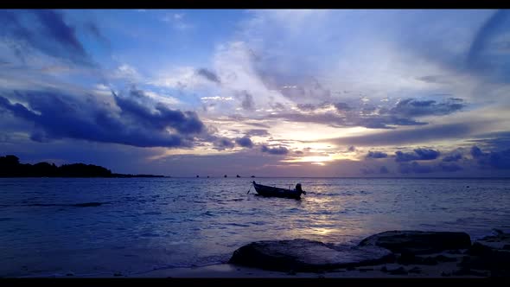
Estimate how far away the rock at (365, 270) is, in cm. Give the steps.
Endpoints: (358, 270), (373, 270)
True size ≈ 36.6 cm
Size in the image = 373 - 358 = 15 px
Focal length ≈ 340 px
Depth = focal length · true size / size in the image = 340 · 36.6 / 15 = 829.6 cm
